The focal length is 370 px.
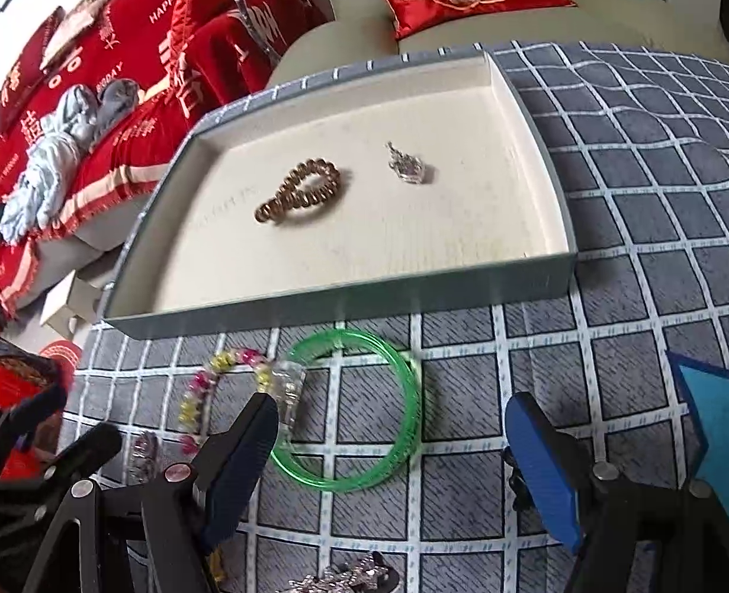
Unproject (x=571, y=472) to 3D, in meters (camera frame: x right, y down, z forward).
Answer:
(0.047, 0.040, 0.066)

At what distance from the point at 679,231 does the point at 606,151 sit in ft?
0.247

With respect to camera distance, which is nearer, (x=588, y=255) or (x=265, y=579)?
(x=265, y=579)

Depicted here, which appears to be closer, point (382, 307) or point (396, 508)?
point (396, 508)

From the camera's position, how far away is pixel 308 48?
60.3 centimetres

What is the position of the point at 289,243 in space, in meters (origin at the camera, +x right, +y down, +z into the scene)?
(-0.047, -0.033, 0.223)

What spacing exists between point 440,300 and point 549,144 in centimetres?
14.1

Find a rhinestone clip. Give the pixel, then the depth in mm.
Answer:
(340, 582), 117 mm

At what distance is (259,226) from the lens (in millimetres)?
243

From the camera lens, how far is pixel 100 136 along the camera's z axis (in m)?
0.988

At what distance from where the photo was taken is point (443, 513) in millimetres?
125

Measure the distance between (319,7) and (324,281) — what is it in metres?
1.508

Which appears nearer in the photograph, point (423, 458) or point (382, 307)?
point (423, 458)

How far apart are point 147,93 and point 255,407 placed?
1.542 meters

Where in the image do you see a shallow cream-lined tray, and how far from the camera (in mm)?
[340, 294], 159 mm

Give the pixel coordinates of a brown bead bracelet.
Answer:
(299, 193)

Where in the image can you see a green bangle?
[390,464]

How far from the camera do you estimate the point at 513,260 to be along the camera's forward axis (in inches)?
5.19

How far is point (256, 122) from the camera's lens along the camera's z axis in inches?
11.95

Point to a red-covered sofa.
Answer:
(103, 66)

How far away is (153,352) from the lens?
0.225 meters

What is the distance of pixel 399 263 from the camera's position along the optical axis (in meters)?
0.189
